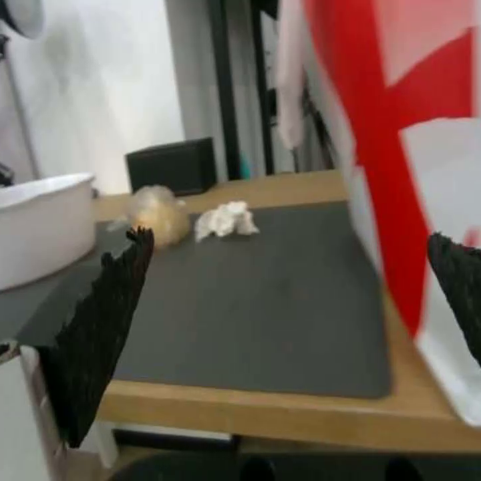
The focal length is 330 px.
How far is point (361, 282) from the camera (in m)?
0.339
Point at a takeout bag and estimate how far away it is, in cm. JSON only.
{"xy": [474, 134], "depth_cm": 16.2}
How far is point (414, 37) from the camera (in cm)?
17.0
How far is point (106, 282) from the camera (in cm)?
8.9
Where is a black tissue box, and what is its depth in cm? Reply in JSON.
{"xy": [170, 168], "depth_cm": 81.1}
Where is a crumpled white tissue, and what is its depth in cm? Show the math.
Location: (228, 220)
Edges: (195, 224), (252, 216)
Apparent span = sqrt((252 - 195)^2 + (224 - 216)^2) = 58 px
Physical span: about 9.0 cm
Distance = focal length * physical span / apparent span = 330 * 9.0 / 58 = 51.2 cm
